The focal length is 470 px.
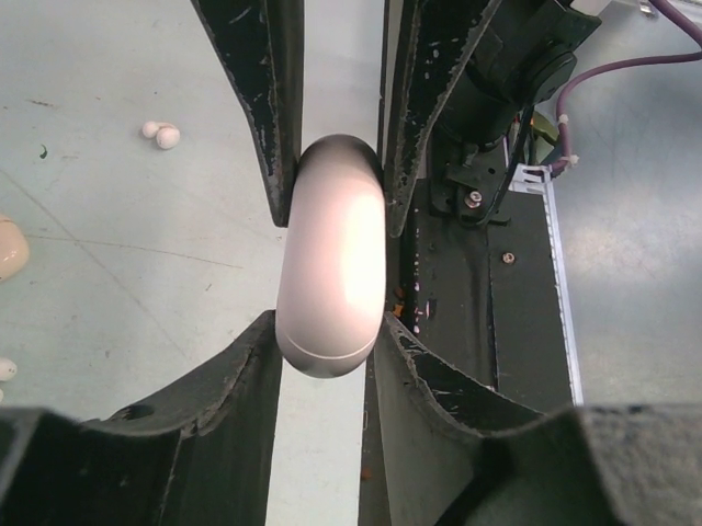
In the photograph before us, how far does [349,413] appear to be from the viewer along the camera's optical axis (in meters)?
0.308

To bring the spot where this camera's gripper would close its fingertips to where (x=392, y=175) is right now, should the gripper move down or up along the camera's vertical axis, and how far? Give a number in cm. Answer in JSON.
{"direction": "up", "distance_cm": 3.9}

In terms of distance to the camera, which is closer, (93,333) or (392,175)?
(392,175)

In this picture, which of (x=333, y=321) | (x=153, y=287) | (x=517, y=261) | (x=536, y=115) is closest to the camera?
(x=333, y=321)

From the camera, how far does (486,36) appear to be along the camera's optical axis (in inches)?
12.83

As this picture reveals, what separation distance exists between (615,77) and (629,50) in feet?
0.188

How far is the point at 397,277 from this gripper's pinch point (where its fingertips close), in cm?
22.8

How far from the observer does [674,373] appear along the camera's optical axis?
0.375 metres

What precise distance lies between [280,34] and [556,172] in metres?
0.403

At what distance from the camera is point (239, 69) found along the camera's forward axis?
0.093 meters

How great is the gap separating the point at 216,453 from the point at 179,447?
21 mm

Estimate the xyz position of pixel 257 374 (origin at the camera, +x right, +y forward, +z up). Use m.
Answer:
(-0.023, 0.112, -0.027)

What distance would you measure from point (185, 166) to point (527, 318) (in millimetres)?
285

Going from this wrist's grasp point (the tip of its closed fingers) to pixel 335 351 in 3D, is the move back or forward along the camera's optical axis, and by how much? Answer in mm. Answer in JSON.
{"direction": "back", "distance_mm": 45}

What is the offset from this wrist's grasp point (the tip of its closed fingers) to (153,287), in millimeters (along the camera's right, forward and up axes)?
(-125, 163, 1)

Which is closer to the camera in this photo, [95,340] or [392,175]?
[392,175]

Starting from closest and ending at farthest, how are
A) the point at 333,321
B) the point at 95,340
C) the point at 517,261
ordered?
the point at 333,321 → the point at 95,340 → the point at 517,261

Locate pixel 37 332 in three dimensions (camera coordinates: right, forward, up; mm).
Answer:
(-195, 283, -43)

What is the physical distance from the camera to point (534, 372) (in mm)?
346

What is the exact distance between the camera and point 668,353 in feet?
1.253

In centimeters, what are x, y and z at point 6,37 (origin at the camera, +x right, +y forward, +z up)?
(-28.0, 36.7, 18.3)

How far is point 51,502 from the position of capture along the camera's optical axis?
35 millimetres

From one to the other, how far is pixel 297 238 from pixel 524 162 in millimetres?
377

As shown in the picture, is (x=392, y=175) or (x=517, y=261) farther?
(x=517, y=261)

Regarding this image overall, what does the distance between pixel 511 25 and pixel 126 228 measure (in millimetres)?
294

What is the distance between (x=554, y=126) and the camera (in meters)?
0.461

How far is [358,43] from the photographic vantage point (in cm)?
45.9
